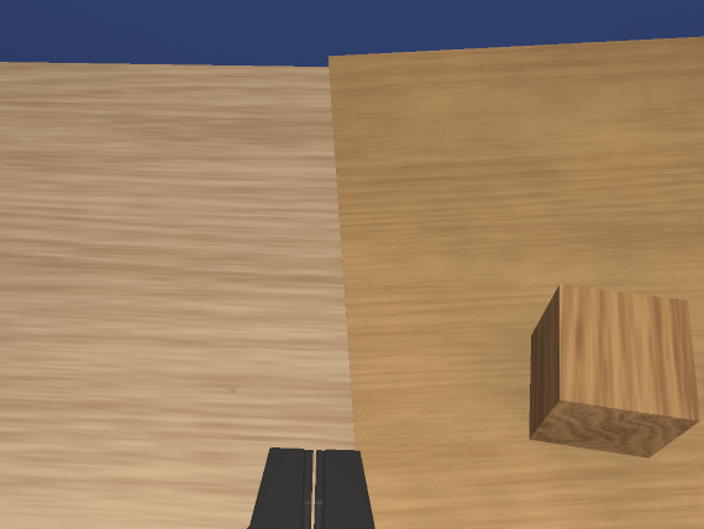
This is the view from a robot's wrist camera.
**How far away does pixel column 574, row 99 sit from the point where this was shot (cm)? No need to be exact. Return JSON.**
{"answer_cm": 37}

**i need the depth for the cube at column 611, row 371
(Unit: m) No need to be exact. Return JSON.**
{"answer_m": 0.24}

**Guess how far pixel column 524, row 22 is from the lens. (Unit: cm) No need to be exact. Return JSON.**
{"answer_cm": 76}

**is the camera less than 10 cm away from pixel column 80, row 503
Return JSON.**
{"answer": false}

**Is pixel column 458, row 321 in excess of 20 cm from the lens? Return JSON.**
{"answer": true}

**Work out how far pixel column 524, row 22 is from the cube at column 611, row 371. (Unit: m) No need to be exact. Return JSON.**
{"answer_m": 0.60}

